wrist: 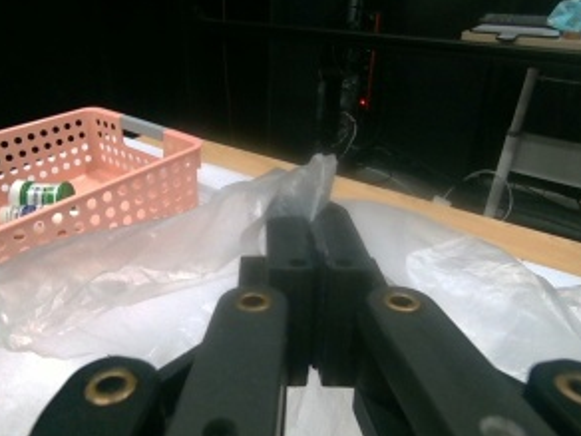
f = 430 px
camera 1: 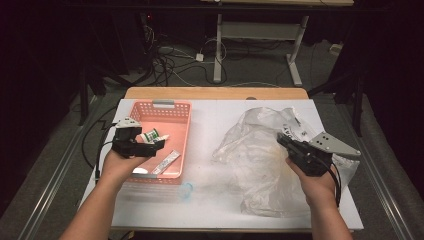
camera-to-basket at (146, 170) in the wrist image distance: 0.37 metres
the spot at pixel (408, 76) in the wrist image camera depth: 1.85 metres
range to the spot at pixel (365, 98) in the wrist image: 2.03 metres
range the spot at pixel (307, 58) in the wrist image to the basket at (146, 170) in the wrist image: 1.38 metres
